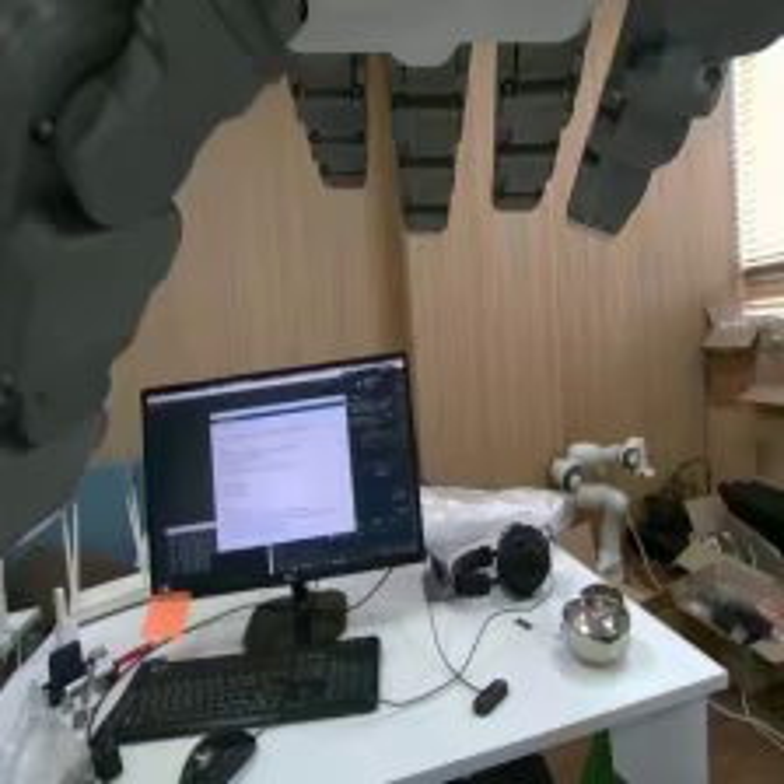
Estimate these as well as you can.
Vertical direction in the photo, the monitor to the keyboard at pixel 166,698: down.
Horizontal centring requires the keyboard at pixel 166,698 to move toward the right.
